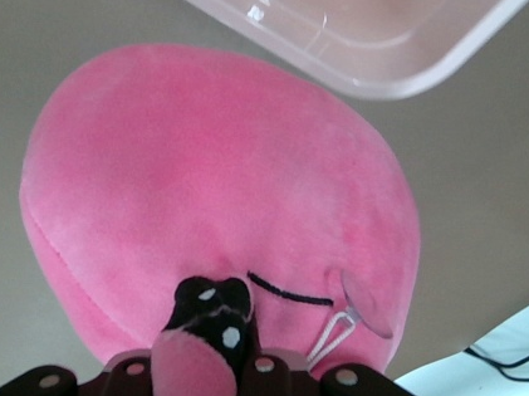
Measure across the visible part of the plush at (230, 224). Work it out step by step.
Actual size ≈ 17.2 cm
Endpoints: (22, 174), (416, 269)
Size in pixels = √((416 − 22)² + (269 − 174)²) = 405 px
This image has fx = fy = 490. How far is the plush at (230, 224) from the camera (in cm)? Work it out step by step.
Depth = focal length × actual size / size in pixels = 490 × 17.2 / 405 = 20.8 cm
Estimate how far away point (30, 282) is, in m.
0.714
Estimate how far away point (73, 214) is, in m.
0.195
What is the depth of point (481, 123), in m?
0.489
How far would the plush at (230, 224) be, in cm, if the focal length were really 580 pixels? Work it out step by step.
Depth = focal length × actual size / size in pixels = 580 × 17.2 / 405 = 24.6 cm
